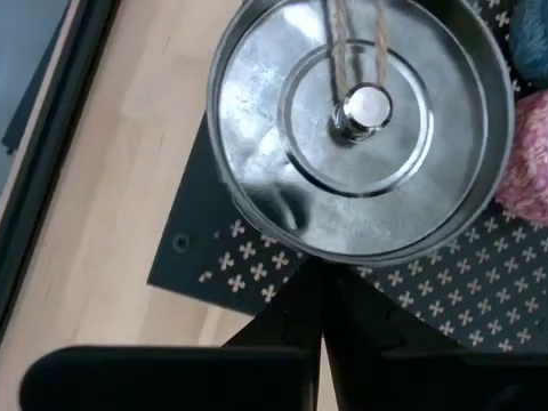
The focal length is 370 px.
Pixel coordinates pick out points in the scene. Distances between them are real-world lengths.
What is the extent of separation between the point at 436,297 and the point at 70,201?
0.28 meters

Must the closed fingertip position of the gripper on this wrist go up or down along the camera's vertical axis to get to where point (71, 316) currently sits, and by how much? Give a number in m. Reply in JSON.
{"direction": "down", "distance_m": 0.069}

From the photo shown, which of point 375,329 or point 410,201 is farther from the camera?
point 410,201

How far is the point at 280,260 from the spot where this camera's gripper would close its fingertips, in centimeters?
6.6

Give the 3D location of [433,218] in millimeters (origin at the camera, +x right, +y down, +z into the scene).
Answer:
(47, 4, 107)

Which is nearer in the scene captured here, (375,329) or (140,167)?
(375,329)

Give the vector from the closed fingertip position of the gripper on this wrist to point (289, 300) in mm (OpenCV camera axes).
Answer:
(-10, -1, -33)

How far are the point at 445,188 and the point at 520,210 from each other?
0.268 ft

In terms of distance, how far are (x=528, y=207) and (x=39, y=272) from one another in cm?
33.5

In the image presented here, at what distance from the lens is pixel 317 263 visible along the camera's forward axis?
10.0 cm

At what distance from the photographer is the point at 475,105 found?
4.36 inches

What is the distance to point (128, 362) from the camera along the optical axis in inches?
1.39

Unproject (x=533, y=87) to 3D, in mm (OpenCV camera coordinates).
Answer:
(131, -60, 182)

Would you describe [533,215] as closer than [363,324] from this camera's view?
No

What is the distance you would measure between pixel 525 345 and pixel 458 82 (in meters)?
0.15

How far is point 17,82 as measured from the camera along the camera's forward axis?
115.2 cm

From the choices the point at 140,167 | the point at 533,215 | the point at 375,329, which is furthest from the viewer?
the point at 140,167

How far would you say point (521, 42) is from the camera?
0.570ft

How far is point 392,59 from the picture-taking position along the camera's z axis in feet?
0.36

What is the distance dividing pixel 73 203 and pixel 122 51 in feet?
0.43

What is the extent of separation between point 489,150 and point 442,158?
0.01 meters

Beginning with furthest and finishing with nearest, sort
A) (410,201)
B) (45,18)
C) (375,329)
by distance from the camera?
1. (45,18)
2. (410,201)
3. (375,329)

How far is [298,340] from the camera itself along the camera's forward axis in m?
0.06

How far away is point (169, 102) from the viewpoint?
31.3 cm

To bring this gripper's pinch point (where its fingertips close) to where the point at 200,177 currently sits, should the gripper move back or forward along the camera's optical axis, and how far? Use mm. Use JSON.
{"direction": "forward", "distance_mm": 65}

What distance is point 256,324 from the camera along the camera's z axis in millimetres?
66

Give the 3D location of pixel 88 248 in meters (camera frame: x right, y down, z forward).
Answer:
(-0.150, 0.035, 0.302)
